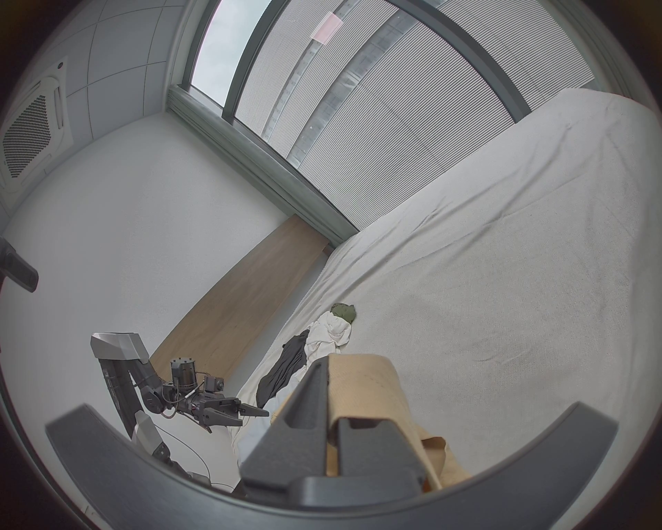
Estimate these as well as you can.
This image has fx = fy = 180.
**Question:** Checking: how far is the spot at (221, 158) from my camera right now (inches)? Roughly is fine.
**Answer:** About 53 inches

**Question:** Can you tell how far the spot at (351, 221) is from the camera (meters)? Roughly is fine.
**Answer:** About 1.45 meters

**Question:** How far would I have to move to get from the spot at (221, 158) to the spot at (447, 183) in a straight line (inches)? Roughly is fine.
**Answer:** About 71 inches

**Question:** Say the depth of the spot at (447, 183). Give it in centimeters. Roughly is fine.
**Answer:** About 68 centimeters

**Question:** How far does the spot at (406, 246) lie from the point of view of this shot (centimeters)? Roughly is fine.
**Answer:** About 59 centimeters

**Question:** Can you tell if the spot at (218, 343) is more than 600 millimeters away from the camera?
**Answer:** Yes

